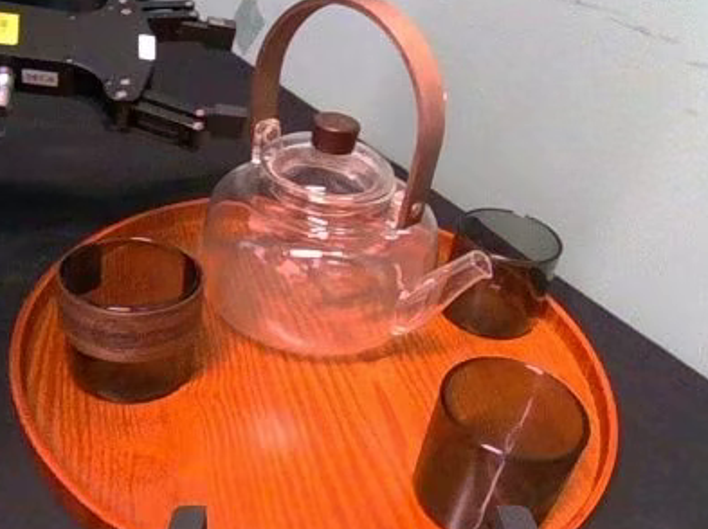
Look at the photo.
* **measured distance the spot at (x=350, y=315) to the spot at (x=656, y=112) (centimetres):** 24.5
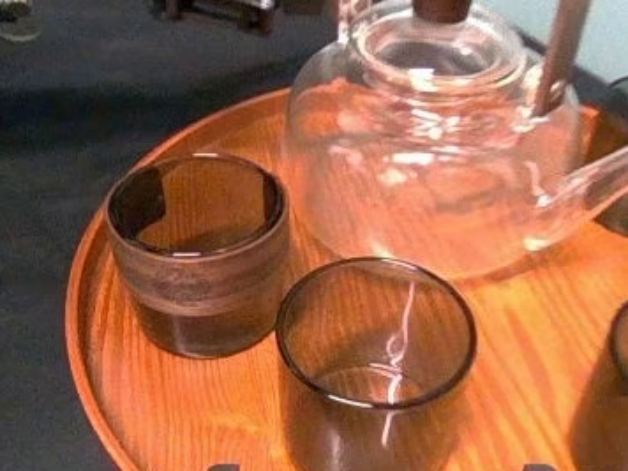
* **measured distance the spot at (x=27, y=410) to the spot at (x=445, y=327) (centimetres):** 16.7
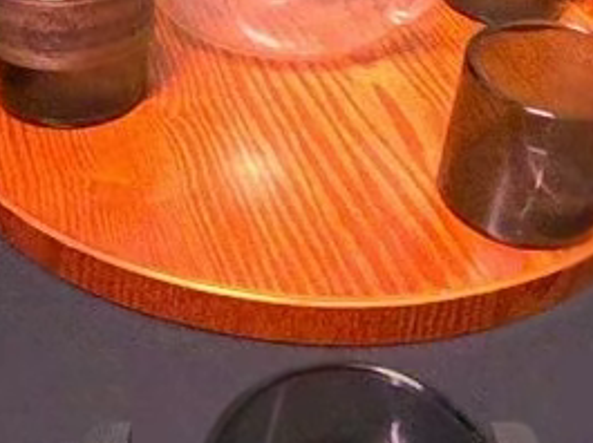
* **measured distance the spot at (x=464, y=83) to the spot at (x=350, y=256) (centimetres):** 7.2
